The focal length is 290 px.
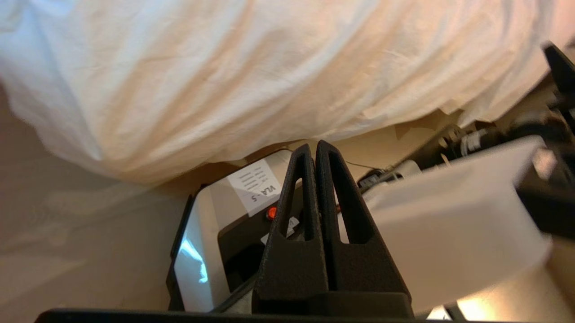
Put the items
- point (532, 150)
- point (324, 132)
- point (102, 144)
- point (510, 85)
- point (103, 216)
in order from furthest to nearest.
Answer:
point (510, 85)
point (103, 216)
point (324, 132)
point (102, 144)
point (532, 150)

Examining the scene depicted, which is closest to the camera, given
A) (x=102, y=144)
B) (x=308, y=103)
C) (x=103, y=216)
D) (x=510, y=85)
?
(x=102, y=144)

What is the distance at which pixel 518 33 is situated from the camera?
0.771 m

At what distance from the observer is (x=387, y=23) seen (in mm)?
524

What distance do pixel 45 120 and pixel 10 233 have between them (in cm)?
50.2

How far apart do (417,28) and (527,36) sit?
530mm

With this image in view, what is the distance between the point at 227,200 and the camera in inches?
22.96

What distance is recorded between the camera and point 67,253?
0.681 m

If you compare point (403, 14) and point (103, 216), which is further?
point (103, 216)

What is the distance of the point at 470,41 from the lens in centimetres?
72.2

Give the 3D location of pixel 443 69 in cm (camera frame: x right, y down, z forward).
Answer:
(37.8, -23.3, 70.6)

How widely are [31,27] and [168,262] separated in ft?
2.083

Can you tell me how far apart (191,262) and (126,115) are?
29.7cm

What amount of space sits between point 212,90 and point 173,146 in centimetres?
10.0

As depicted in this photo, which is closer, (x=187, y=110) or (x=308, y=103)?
(x=187, y=110)

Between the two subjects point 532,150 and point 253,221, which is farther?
point 253,221

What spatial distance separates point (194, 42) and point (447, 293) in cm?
38.8

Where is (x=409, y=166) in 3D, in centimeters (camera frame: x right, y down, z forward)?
(21.1, 0.4, 50.5)

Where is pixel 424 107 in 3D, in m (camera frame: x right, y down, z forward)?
(0.347, -0.145, 0.739)

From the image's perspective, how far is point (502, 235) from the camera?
0.721 ft

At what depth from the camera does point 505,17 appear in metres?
0.749

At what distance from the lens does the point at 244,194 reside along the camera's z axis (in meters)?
0.604

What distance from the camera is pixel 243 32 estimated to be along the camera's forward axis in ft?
1.261
